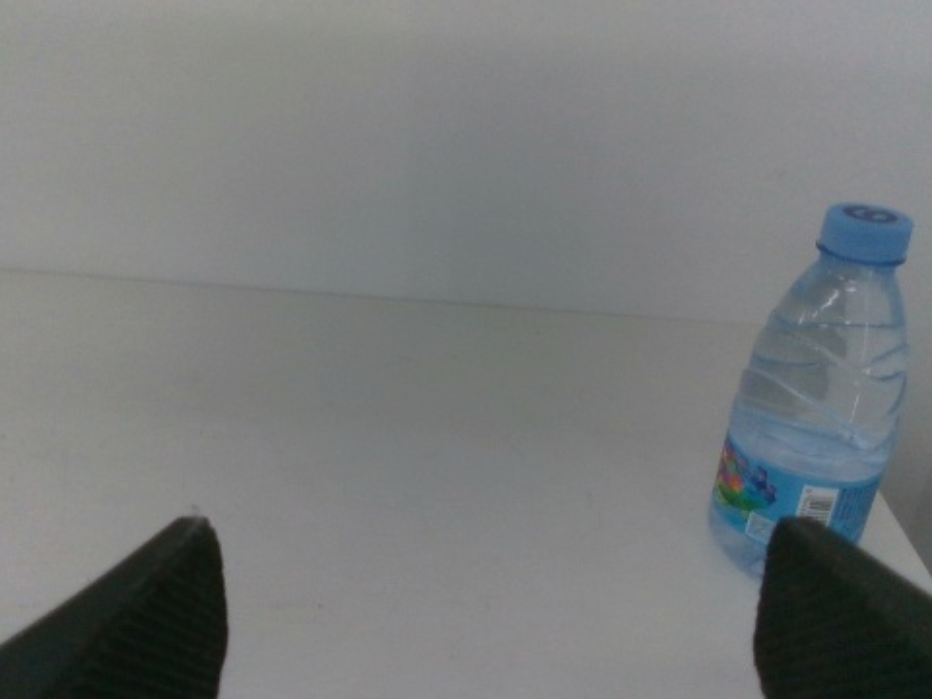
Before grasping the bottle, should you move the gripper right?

Yep.

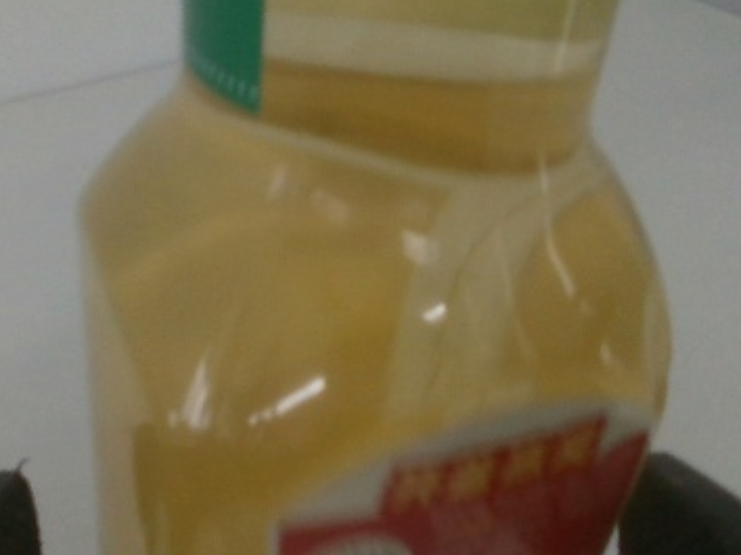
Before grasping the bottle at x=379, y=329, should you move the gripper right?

Yep.

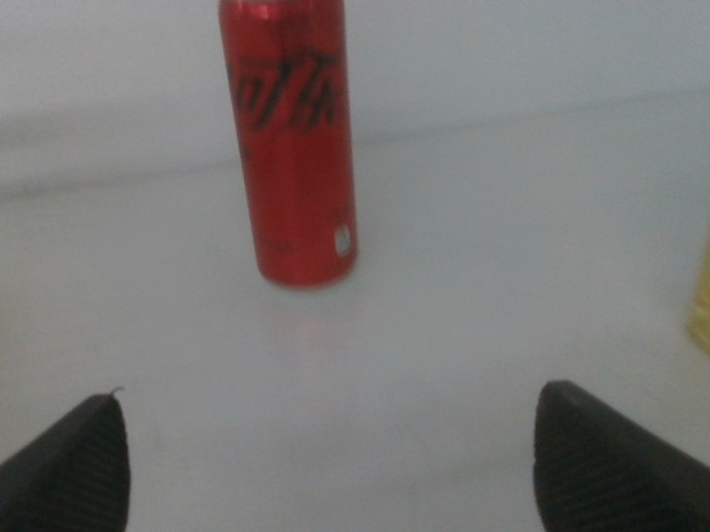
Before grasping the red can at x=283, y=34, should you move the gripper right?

Nope.

